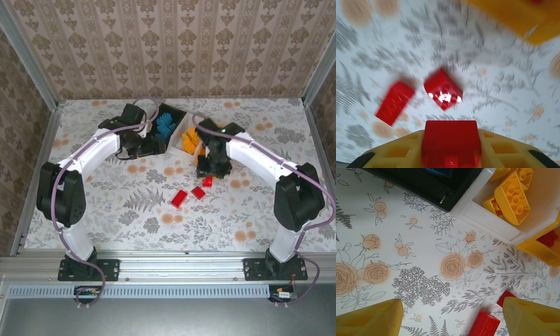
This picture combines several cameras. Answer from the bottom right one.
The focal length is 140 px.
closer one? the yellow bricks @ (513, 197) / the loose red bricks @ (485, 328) yellow bricks
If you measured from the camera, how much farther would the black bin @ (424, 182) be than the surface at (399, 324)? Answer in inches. 2.3
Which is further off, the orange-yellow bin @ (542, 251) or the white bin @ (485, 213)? orange-yellow bin
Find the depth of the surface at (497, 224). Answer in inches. 7.4
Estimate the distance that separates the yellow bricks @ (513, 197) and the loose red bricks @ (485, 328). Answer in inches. 8.2
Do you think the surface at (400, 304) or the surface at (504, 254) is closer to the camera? surface at (400, 304)
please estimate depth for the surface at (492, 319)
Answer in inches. 9.2
